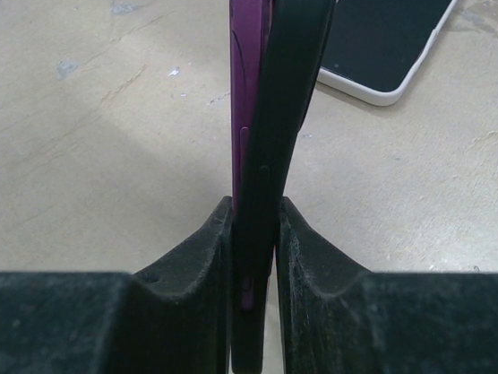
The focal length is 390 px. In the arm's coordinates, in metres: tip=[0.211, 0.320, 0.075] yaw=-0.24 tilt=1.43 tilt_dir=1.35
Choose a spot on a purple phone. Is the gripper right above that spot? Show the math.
Purple phone: at (249, 78)
Going straight down, the gripper lands at: (255, 204)
Gap right in the image ≈ 0.006 m
Gap up in the image ≈ 0.000 m
Image right, in the arm's axes = (cos(yaw), sin(yaw)) = (cos(-0.24), sin(-0.24)) = (0.971, -0.238)
Image up, in the arm's axes = (-sin(yaw), cos(yaw)) = (0.238, 0.971)
Move = gap right * image right + gap up * image up = 0.006 * (0.971, -0.238) + 0.000 * (0.238, 0.971) = (0.006, -0.001) m
Target = tip + move = (0.211, 0.320) + (0.006, -0.001) = (0.217, 0.319) m
Distance to move = sqrt(0.006^2 + (-0.001)^2) = 0.006 m
Lined up (within 0.02 m)? 0.006 < 0.02, so yes
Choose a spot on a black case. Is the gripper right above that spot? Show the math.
Black case: at (301, 78)
Going straight down, the gripper lands at: (255, 204)
Gap right in the image ≈ 0.017 m
Gap up in the image ≈ -0.003 m
Image right, in the arm's axes = (cos(yaw), sin(yaw)) = (cos(-0.24), sin(-0.24)) = (0.971, -0.238)
Image up, in the arm's axes = (-sin(yaw), cos(yaw)) = (0.238, 0.971)
Move = gap right * image right + gap up * image up = 0.017 * (0.971, -0.238) + (-0.003) * (0.238, 0.971) = (0.016, -0.007) m
Target = tip + move = (0.211, 0.320) + (0.016, -0.007) = (0.227, 0.313) m
Distance to move = sqrt(0.016^2 + (-0.007)^2) = 0.017 m
Lined up (within 0.02 m)? 0.017 < 0.02, so yes
